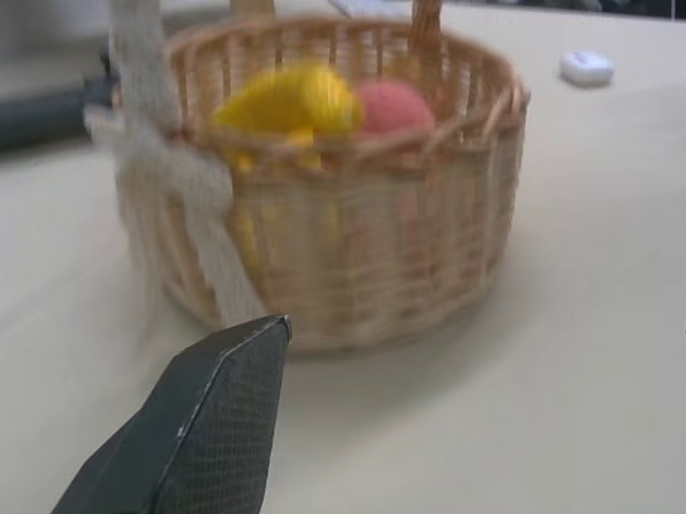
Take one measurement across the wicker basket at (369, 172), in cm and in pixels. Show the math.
True span ≈ 16.6 cm
Endpoints: (124, 117), (513, 205)
Apparent span = √((513 - 124)² + (205 - 117)²) = 399 px
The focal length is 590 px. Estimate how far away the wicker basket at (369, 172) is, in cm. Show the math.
Distance from the camera = focal length · true span / apparent span = 590 · 16.6 / 399 = 24.5 cm
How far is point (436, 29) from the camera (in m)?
0.346
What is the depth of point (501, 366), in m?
0.265
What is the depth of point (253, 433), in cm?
8.4
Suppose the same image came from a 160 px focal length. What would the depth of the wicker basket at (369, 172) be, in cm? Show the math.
Distance from the camera = focal length · true span / apparent span = 160 · 16.6 / 399 = 6.7 cm
